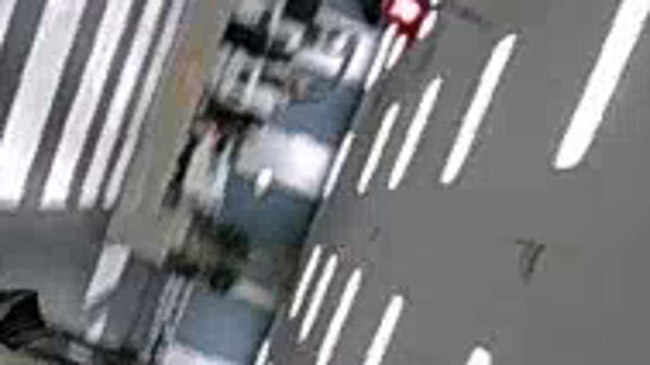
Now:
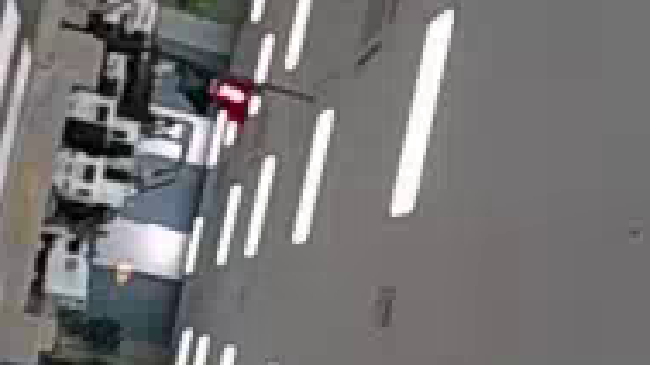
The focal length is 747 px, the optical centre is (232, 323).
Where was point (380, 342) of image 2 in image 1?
[516, 297]
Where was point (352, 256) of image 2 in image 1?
[504, 201]
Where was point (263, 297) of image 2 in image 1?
[399, 231]
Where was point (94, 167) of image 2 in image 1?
[250, 69]
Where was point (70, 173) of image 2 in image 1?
[225, 73]
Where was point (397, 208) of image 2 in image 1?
[563, 157]
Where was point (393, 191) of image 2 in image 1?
[563, 138]
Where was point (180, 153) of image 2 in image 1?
[340, 66]
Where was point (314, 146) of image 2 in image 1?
[485, 76]
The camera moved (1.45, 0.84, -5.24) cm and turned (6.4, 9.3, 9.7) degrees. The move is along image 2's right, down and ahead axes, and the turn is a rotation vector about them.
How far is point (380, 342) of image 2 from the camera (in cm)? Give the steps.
In image 1: (516, 297)
Lens distortion: small
Without the rotation = (516, 297) rotated by (-6.4, -9.3, -9.7) degrees = (383, 344)
Parallax in x = 383 - 380 = 3 px, too small to triangulate
Depth by eye ~ 438.8 cm
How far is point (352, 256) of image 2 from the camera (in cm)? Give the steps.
In image 1: (504, 201)
Lens distortion: small
Without the rotation = (504, 201) rotated by (-6.4, -9.3, -9.7) degrees = (355, 257)
Parallax in x = 355 - 352 = 3 px, too small to triangulate
Depth by eye ~ 518.4 cm
